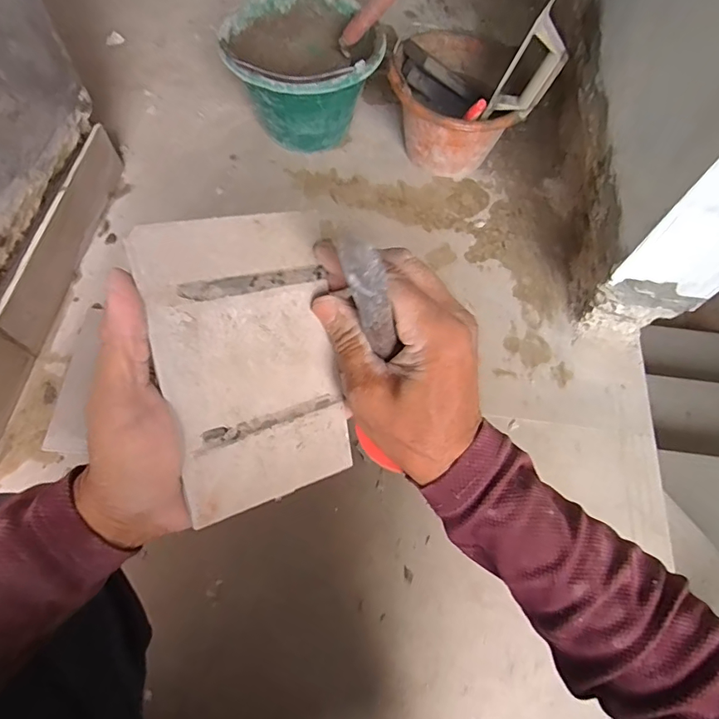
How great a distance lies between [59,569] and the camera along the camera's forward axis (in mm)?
224

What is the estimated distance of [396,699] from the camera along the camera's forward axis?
1.865 ft

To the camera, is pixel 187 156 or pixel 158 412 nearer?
pixel 158 412

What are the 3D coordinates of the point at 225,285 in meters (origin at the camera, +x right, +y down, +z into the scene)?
(-0.065, -0.036, 0.231)

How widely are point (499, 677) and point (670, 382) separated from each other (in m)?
1.077

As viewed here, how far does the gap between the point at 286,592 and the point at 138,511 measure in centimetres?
45.6

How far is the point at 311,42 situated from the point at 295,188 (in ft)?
0.938

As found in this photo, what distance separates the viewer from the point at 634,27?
0.660m

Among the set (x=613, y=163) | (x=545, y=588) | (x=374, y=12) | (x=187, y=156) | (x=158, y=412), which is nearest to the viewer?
(x=158, y=412)

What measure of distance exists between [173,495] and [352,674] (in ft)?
1.572

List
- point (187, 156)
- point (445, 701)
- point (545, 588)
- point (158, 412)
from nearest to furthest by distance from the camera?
1. point (158, 412)
2. point (545, 588)
3. point (445, 701)
4. point (187, 156)

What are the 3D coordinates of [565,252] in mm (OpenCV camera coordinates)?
(368, -190, 849)

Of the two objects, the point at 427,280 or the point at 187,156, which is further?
the point at 187,156

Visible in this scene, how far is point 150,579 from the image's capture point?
0.603 m

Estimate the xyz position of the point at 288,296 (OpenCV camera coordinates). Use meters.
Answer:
(-0.037, -0.033, 0.250)

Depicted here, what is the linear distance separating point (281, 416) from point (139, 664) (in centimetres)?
25.1

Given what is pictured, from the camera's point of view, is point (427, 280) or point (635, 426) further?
point (635, 426)

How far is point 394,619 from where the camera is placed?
0.606 meters

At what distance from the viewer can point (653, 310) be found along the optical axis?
70.9cm

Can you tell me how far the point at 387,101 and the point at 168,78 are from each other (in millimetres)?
463

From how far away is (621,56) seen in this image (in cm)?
68.3

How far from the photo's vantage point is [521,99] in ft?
2.491

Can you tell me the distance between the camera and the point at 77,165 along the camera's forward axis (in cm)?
76.6
